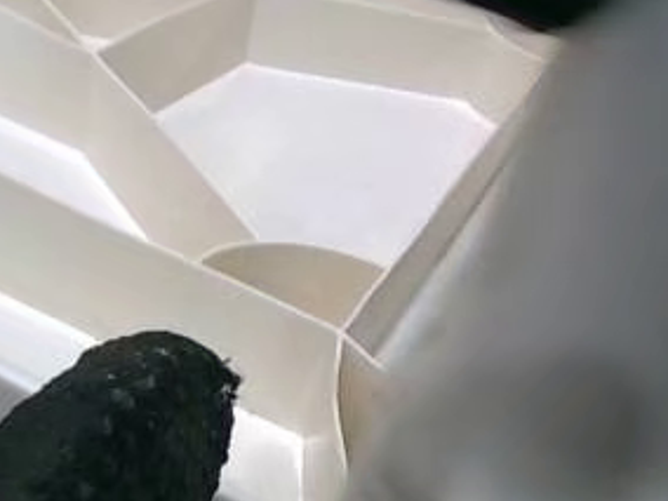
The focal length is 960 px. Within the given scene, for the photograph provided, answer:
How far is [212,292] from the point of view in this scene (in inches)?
7.48

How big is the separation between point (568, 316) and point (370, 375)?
0.240 feet

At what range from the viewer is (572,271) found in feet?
0.351

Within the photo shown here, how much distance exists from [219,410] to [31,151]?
0.196m

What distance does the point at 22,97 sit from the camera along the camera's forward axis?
0.277m

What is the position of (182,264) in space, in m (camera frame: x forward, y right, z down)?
(0.192, -0.029, 0.003)

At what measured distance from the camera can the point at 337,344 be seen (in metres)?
0.181

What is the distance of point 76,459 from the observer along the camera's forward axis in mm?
71

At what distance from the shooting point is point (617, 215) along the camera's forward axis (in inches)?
3.95

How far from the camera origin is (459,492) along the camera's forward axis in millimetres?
127

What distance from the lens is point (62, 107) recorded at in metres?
0.272

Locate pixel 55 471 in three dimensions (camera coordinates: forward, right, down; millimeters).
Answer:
(69, -19, 15)

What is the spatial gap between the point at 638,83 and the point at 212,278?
0.374ft

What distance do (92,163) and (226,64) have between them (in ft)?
0.291

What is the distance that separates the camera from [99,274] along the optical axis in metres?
0.199

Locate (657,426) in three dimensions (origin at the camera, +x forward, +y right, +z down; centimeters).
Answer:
(11.8, 4.1, 2.3)
